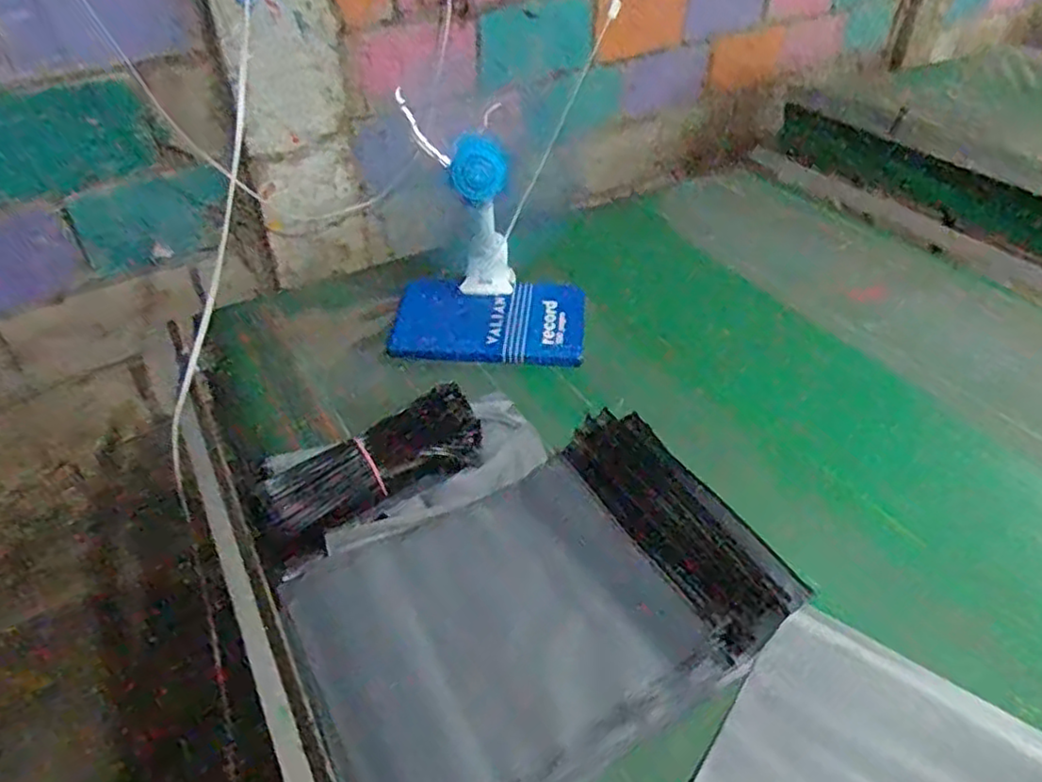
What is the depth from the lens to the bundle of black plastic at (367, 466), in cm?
81.4
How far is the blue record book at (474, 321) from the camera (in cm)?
104.5
